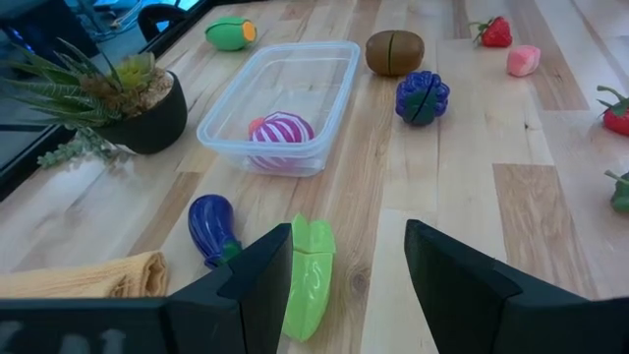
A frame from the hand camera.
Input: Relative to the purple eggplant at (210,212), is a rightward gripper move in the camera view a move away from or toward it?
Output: away from
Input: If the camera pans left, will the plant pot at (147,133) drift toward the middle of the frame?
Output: yes
